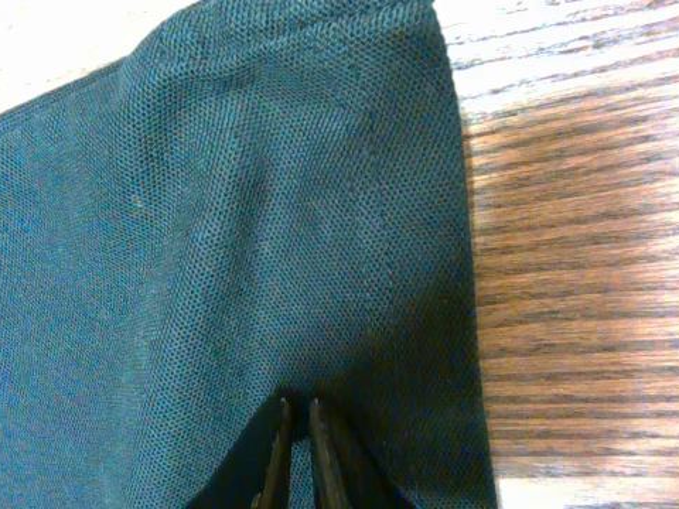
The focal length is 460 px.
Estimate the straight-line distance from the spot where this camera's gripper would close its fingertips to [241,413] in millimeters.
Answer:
14

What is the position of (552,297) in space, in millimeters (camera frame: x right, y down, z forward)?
(37, 8, 85)

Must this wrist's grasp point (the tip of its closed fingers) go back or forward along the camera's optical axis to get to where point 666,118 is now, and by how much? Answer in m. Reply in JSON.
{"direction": "back", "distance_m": 0.018}

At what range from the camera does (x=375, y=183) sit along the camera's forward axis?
0.084 metres

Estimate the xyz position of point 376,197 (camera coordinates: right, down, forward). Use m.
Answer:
(0.007, -0.010, 0.084)

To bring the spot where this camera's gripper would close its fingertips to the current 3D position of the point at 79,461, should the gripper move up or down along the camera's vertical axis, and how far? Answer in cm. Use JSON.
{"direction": "down", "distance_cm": 2.1}

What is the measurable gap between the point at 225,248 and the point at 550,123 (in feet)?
0.207

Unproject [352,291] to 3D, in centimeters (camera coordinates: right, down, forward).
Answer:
(0.2, 0.7, 8.8)

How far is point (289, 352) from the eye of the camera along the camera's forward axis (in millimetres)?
93

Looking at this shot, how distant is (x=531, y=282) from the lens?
0.085 m

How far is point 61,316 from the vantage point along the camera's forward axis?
0.109 metres

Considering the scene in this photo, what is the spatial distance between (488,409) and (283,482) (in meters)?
0.043

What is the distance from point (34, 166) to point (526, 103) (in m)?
0.107

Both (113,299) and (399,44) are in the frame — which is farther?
(113,299)

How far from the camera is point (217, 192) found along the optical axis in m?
0.089

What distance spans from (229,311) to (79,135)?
5.3cm

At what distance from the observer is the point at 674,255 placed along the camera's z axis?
80 mm

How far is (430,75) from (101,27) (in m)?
0.071

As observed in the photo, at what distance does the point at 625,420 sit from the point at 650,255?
0.030 m

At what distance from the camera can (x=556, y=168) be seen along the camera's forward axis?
81 millimetres

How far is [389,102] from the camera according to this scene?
0.081m

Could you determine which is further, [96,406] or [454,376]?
[96,406]

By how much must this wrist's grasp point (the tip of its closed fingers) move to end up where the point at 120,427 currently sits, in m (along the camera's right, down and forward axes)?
(-0.045, 0.008, 0.013)

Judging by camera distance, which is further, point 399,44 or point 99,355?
point 99,355

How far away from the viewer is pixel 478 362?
9.0cm
